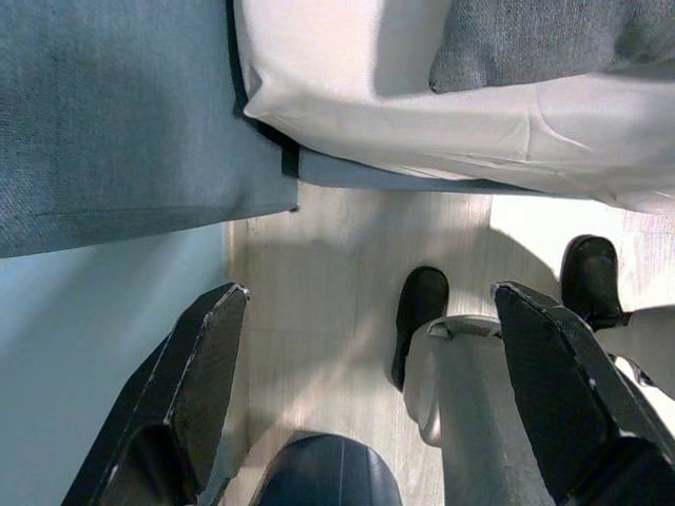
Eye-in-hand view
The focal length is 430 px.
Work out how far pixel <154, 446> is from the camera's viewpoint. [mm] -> I'd say 67 millimeters.
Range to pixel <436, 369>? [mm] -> That's 314 millimeters.
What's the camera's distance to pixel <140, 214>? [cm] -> Around 20.7 centimeters.
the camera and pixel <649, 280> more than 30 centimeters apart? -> Yep.
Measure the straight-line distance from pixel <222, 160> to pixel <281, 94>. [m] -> roughly 0.073 meters
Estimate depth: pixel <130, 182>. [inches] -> Roughly 7.5 inches from the viewpoint.
